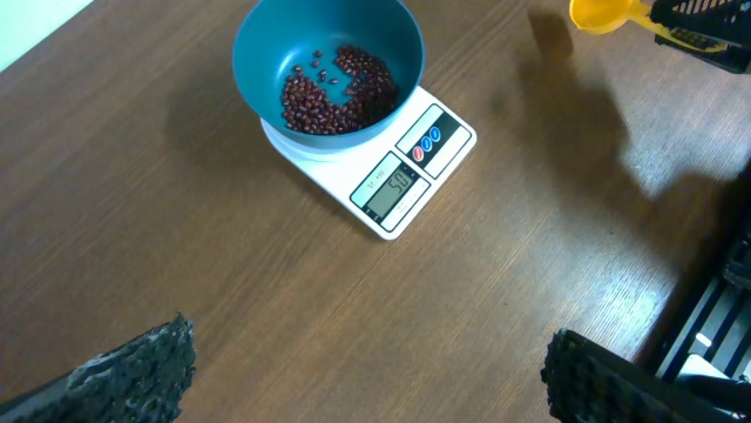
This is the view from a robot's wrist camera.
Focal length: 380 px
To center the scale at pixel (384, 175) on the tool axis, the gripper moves 8 mm to the right and 66 mm down.
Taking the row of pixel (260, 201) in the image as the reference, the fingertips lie below it.
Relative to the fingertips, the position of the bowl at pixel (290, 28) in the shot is higher.
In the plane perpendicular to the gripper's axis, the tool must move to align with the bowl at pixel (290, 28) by 87 mm to the left and 70 mm up.
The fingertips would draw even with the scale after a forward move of 297 mm.
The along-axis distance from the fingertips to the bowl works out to 356 mm.
